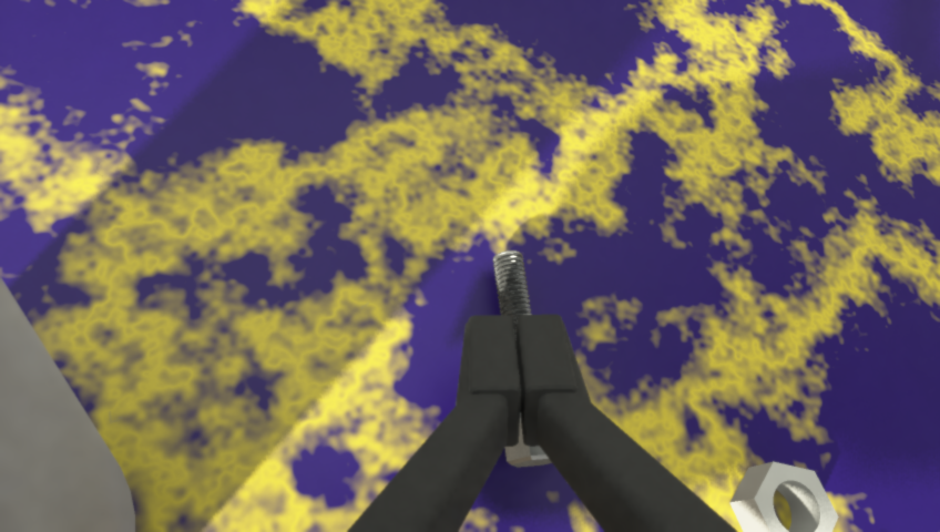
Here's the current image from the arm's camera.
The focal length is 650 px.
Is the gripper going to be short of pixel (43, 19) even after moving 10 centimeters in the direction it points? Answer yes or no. No.
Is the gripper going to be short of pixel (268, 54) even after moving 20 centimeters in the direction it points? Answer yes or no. No.
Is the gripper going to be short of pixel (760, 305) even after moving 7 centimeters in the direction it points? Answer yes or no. No.
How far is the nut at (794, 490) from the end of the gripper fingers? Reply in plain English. Measured from the fingertips, the nut at (794, 490) is 8.2 centimeters away.
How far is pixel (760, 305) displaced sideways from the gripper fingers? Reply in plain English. With respect to the gripper tips, the lateral displacement of pixel (760, 305) is 7.5 centimeters right.
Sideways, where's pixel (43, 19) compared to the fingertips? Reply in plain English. The lateral offset of pixel (43, 19) from the gripper fingertips is 12.3 centimeters left.
